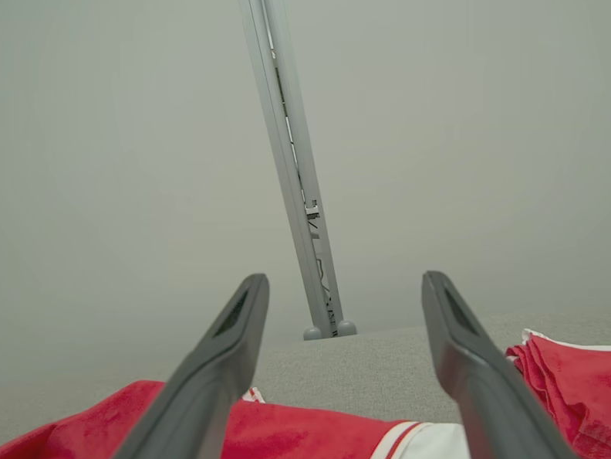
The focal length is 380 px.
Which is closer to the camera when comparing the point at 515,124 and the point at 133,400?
the point at 133,400

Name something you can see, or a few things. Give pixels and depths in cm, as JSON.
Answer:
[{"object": "garment", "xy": [279, 452], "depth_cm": 27.0}]

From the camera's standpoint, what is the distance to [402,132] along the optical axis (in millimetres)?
665

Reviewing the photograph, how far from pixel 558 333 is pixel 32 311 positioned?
96.8 centimetres

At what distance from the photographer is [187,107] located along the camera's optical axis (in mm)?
695

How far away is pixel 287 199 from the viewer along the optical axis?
0.72 metres

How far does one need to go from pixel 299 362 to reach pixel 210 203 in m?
0.39

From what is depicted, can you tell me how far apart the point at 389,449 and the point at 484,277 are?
1.833ft

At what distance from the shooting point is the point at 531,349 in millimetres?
293

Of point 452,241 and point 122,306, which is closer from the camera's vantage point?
point 452,241

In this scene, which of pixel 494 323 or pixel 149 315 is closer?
pixel 494 323

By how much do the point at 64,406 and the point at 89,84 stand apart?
1.751ft

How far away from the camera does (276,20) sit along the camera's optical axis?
648 millimetres

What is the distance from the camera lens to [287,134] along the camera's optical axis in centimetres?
69.5

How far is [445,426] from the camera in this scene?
0.792 feet

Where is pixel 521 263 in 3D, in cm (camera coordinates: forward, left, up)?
(69.3, -41.1, -6.5)

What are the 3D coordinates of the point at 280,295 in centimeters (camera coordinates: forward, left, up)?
(76.6, 4.8, -13.1)

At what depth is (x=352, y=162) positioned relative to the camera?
2.275 ft
